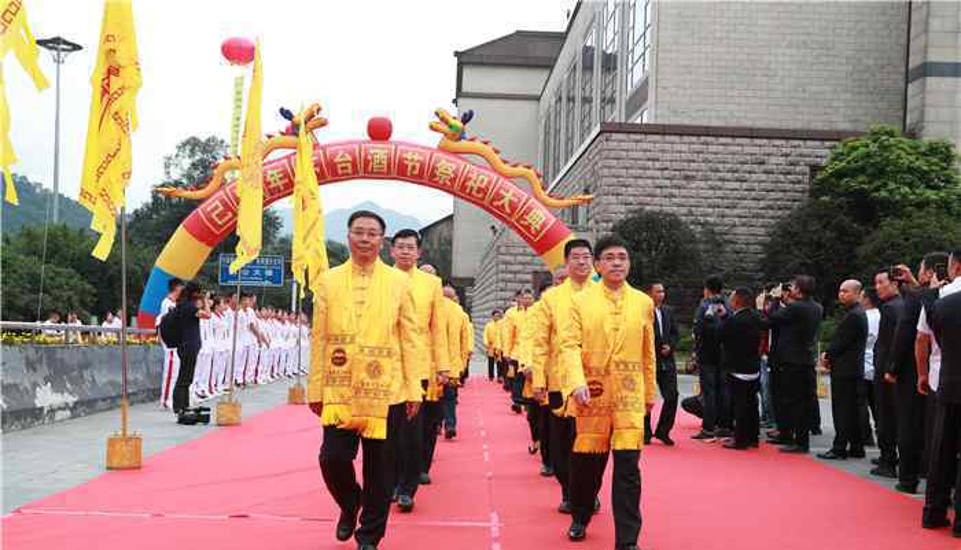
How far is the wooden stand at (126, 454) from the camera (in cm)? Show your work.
Endpoints: (105, 452), (142, 452)
Real size ≈ 29.5 cm
Apparent size = 142 − 105 = 37 px
Focal length ≈ 1040 px
Depth = focal length × real size ÷ apparent size = 1040 × 29.5 ÷ 37 = 829.2 cm
